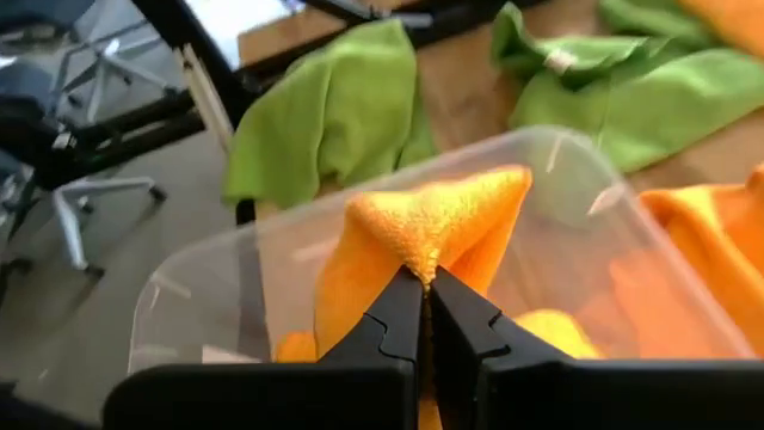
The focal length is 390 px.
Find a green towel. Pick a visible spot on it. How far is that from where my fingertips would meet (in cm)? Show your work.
Where the fingertips would meet: pixel (427, 282), depth ≈ 10.9 cm
Green towel: pixel (336, 126), depth ≈ 37.0 cm
Forward = object depth - fingertip depth = 37.0 - 10.9 = 26.1 cm
Right of the fingertips ≈ -6.2 cm
Down from the fingertips ≈ -10.4 cm
Straight-line distance = √(forward² + right² + down²) = √(26.1² + (-6.2)² + (-10.4)²) = 28.8 cm
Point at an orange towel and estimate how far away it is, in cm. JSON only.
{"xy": [733, 25], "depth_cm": 36.4}
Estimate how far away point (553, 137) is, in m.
0.201
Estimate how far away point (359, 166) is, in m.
0.388
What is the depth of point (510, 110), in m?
0.408
